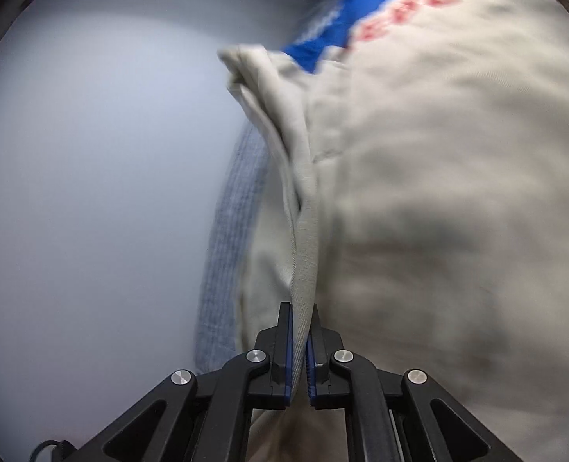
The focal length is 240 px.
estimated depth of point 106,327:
35.6 centimetres.
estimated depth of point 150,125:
44.2 centimetres.
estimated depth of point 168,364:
41.9 centimetres.
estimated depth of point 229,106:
55.0 centimetres.
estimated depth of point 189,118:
49.3 centimetres.
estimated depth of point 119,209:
40.1 centimetres.
